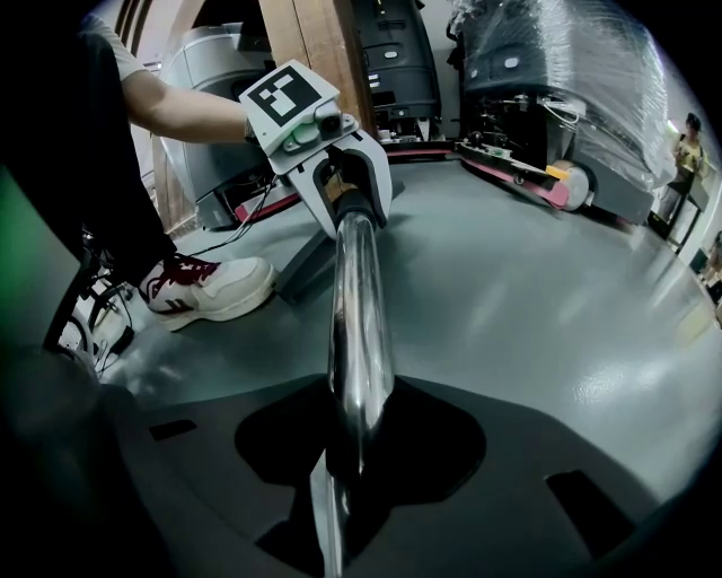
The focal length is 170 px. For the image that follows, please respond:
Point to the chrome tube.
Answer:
(359, 316)

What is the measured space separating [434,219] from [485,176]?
44.8 cm

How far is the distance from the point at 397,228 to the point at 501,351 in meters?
0.25

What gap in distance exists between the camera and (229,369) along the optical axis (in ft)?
0.54

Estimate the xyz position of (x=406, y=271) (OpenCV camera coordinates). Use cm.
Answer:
(5.8, -2.5, 22.2)

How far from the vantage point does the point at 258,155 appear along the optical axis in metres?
0.35

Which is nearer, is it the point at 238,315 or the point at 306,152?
the point at 306,152

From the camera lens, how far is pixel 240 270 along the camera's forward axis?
0.21 m

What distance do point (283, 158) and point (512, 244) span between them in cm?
35.2

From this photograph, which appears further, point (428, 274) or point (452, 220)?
point (452, 220)

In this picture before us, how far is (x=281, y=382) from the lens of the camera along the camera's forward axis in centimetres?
14.9

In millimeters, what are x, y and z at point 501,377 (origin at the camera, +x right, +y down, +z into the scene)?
(123, 78, 117)

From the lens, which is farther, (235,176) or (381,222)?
(235,176)

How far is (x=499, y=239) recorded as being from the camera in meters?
0.24

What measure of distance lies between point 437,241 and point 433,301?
126 millimetres

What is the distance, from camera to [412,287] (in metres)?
0.20

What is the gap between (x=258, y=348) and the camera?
17.9 centimetres

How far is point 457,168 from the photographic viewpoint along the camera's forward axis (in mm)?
581
